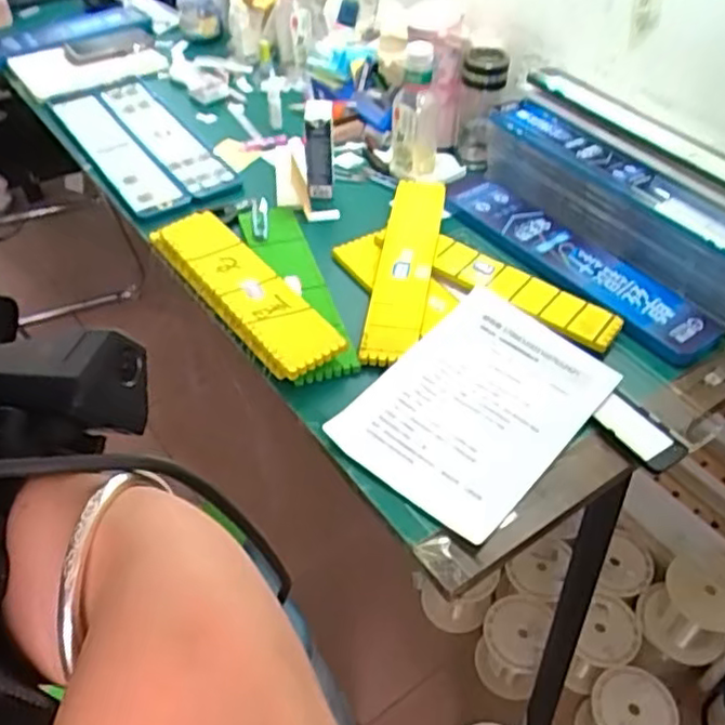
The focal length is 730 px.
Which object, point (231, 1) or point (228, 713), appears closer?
point (228, 713)

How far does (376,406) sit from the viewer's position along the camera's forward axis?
0.825 m

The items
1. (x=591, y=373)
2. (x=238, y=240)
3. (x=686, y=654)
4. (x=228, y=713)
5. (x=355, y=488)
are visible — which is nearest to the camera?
(x=228, y=713)

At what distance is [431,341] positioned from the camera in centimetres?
90.4

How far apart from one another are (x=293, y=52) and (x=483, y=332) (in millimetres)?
750

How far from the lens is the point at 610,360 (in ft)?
2.998

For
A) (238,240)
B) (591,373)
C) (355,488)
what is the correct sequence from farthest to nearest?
1. (238,240)
2. (591,373)
3. (355,488)

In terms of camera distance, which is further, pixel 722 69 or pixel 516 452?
pixel 722 69

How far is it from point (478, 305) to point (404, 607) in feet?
2.698

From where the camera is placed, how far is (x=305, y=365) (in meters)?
0.834

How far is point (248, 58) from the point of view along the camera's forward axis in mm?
1413

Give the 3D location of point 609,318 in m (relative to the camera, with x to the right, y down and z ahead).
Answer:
(0.314, -0.056, 0.924)

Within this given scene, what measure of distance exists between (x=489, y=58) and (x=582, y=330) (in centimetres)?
48.0

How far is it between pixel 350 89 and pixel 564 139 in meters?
0.429

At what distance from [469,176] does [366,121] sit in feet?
0.712

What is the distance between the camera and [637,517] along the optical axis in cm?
143.6

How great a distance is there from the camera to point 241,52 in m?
1.412

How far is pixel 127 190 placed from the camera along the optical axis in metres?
1.150

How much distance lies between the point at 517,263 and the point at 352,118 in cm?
45.5

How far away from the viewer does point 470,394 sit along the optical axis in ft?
2.782

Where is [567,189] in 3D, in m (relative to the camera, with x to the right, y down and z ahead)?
(0.303, -0.255, 1.074)

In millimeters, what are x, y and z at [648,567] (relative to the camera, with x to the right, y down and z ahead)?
(550, 394, 1399)

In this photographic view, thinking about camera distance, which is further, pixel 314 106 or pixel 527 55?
pixel 527 55
